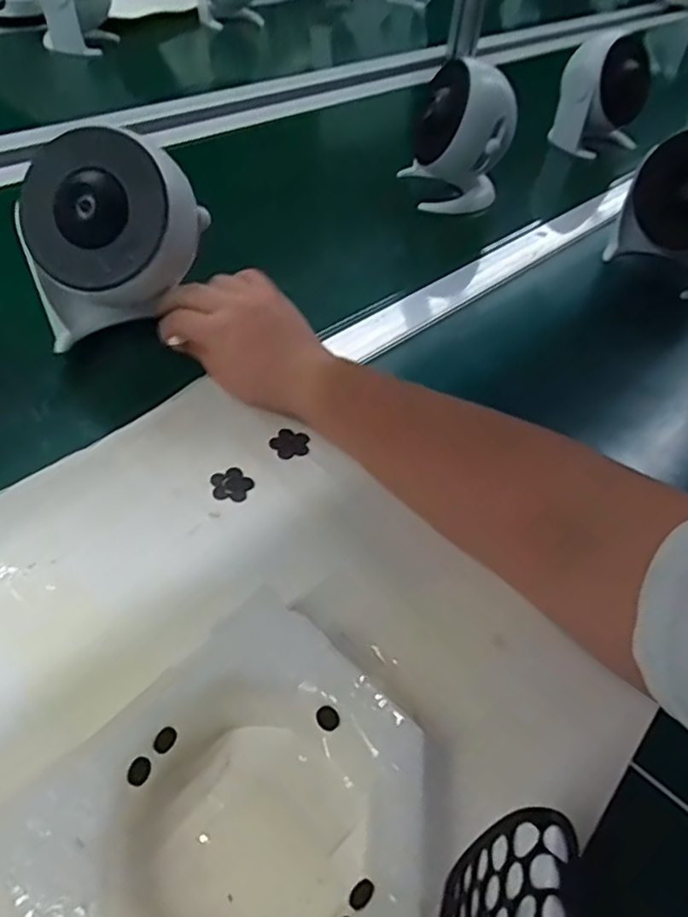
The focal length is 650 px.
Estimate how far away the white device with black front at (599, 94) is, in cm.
88.1
